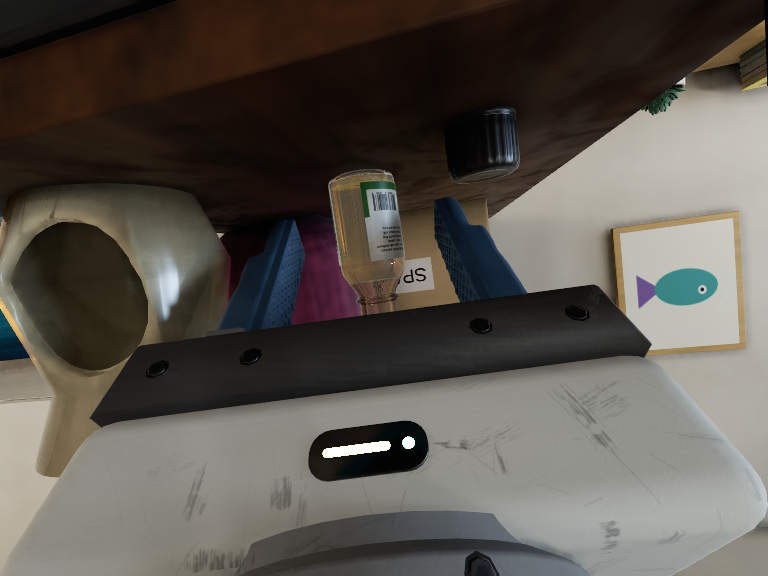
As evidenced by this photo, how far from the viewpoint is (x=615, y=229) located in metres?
0.801

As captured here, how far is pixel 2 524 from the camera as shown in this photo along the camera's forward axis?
79.8cm

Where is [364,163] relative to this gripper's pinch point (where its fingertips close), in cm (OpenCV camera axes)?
(0.0, -2.4, -1.9)

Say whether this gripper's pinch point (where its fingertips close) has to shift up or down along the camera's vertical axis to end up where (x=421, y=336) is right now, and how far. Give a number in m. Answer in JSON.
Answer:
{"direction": "down", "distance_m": 0.039}

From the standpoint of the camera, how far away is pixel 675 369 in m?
0.825

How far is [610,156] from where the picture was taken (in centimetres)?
80.0

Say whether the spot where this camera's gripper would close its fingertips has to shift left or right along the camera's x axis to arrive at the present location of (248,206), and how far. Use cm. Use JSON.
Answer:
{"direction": "left", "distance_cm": 7.0}

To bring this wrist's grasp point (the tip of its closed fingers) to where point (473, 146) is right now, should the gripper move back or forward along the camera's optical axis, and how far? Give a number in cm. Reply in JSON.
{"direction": "back", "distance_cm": 5.7}

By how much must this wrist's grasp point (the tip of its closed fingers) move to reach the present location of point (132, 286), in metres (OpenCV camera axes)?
(-0.127, 0.028, 0.019)

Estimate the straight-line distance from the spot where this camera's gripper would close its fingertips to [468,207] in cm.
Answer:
16.6

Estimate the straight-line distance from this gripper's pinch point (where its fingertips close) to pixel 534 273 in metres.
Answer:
0.801

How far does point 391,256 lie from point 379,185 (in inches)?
1.26

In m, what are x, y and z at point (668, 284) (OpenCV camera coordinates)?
(0.673, -0.008, 0.794)

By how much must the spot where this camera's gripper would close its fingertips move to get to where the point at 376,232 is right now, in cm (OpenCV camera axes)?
(0.5, 0.4, -1.1)

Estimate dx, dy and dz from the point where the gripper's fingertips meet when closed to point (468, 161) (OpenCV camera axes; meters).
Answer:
(0.035, -0.011, -0.056)

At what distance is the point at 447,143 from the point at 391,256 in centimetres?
5.6

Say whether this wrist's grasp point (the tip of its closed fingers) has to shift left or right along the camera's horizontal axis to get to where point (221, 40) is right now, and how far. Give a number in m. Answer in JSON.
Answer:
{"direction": "left", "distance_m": 0.025}

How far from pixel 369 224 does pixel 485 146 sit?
0.061 metres

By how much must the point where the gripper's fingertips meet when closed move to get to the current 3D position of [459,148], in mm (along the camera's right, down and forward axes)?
(32, -16, -54)

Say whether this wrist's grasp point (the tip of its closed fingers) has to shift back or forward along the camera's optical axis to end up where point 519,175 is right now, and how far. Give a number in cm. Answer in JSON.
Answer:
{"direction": "forward", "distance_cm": 5.6}
